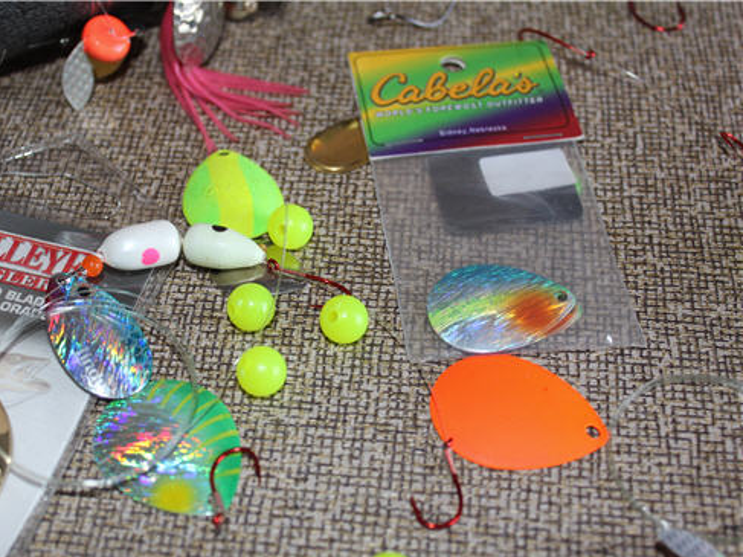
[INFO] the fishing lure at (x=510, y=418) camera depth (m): 0.388
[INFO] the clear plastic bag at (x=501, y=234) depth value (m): 0.424
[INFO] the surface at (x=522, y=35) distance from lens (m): 0.475
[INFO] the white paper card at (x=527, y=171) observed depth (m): 0.436
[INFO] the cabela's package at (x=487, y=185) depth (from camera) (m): 0.433
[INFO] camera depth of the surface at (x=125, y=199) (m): 0.432
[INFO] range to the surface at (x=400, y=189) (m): 0.435
